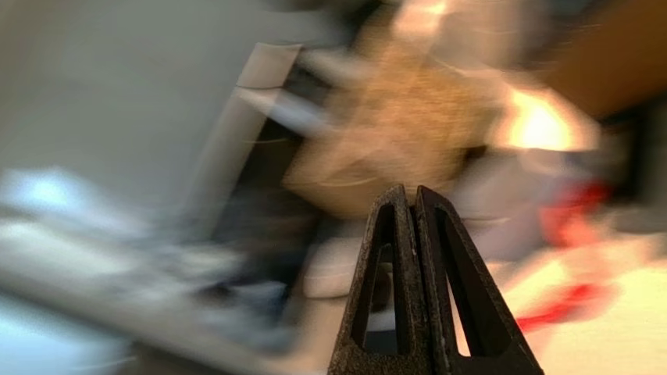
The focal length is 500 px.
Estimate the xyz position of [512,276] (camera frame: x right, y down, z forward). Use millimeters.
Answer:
(192, 95, 523)

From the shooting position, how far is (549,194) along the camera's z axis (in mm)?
508

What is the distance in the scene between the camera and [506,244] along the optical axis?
54.5cm

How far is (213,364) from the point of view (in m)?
0.761

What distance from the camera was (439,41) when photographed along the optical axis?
0.702 m

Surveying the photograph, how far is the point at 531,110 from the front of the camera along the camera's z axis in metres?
0.650

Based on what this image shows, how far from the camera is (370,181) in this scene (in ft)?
2.523

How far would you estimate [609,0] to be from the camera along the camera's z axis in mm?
396

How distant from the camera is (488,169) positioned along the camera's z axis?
0.573 m

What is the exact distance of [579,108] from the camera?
0.514 metres
